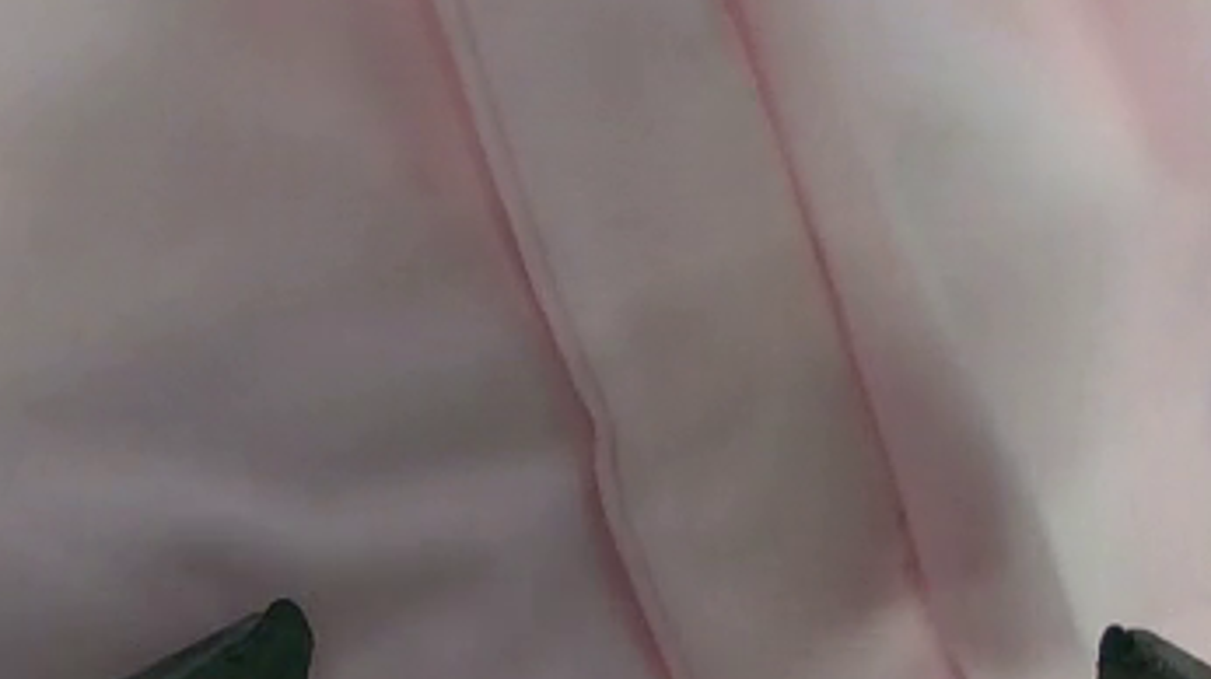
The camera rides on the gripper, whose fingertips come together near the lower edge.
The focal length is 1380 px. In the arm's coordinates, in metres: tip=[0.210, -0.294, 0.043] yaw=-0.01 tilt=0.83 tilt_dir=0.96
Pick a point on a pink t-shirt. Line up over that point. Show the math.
Pink t-shirt: at (621, 173)
Where the gripper would land: (595, 590)
Gap right in the picture: about 0.002 m
Gap up in the picture: about 0.050 m
Picture right, in the arm's axes = (cos(yaw), sin(yaw)) = (cos(-0.01), sin(-0.01)) = (1.000, -0.010)
Picture up, in the arm's axes = (-sin(yaw), cos(yaw)) = (0.010, 1.000)
Move = gap right * picture right + gap up * picture up = 0.002 * (1.000, -0.010) + 0.050 * (0.010, 1.000) = (0.003, 0.050) m
Goal = tip + move = (0.210, -0.294) + (0.003, 0.050) = (0.213, -0.244) m
Length of the move = sqrt(0.003^2 + 0.050^2) = 0.050 m
Lined up before moving (within 0.02 m)? 0.050 >= 0.02, so no
